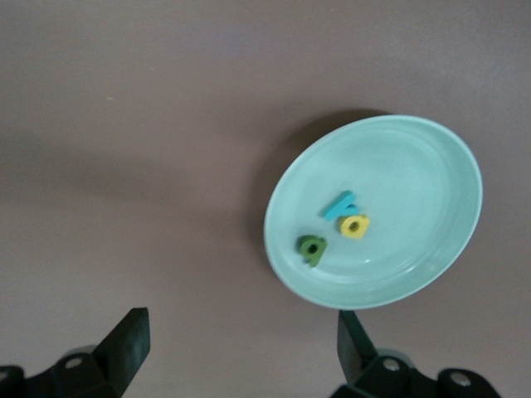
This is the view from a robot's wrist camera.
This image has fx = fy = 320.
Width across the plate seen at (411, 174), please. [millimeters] 197 millimeters
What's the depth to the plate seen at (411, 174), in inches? 12 inches
